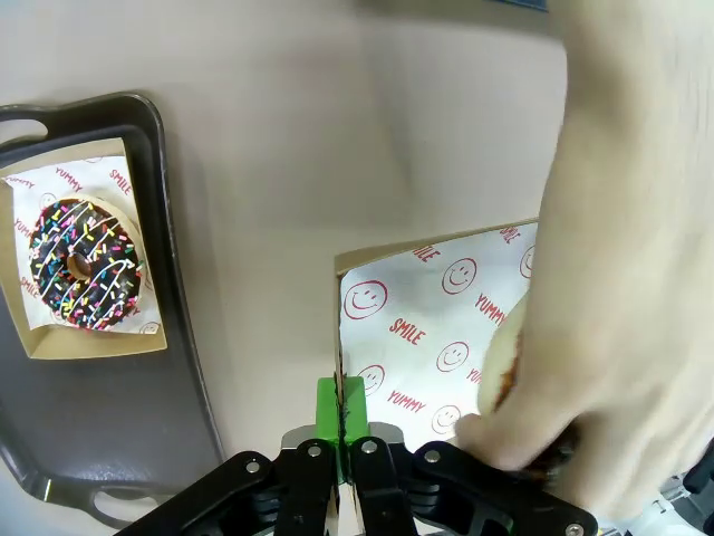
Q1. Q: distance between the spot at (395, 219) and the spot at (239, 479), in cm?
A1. My estimate is 23.3 centimeters.

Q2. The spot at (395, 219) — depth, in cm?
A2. The camera is 29.2 centimeters from the spot at (395, 219).

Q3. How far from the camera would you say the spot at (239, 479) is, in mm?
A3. It's 86 millimeters away.

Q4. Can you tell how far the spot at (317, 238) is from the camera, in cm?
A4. About 28.9 centimeters from the camera.

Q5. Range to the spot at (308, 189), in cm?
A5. Depth: 27.6 centimeters.

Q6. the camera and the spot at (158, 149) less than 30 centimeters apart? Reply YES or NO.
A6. YES

